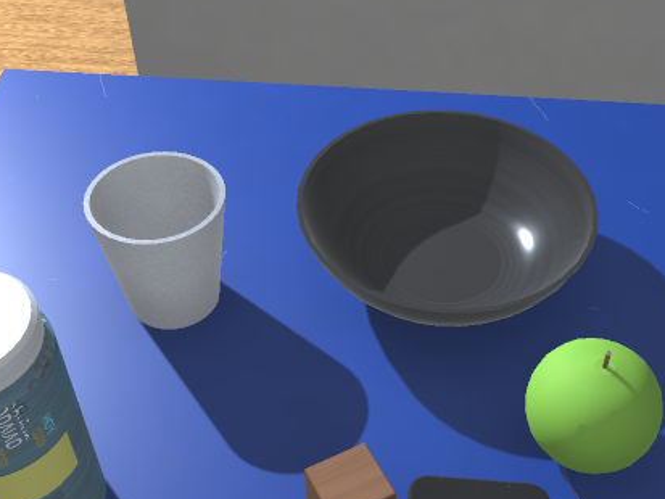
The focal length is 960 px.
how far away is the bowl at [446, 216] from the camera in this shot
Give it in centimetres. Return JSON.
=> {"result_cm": 60.6}
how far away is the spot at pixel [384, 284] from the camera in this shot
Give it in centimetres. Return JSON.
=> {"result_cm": 56.5}
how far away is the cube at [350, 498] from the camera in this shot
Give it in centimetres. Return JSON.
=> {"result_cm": 43.5}
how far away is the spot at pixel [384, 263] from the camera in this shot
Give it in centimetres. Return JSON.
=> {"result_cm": 57.8}
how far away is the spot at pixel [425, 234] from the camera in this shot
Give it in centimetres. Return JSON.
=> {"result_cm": 59.6}
